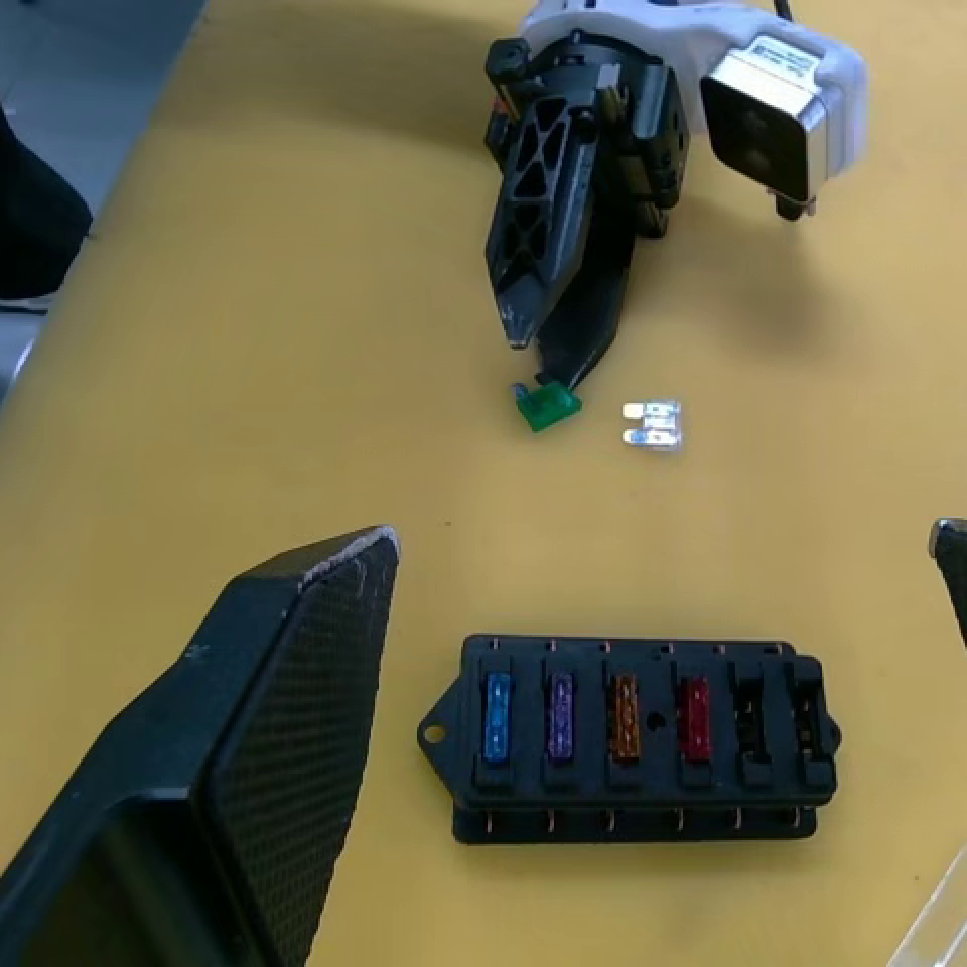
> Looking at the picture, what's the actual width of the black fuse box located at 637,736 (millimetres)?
Approximately 48 millimetres.
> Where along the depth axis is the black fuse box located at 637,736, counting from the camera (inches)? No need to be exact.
Approximately 7 inches.
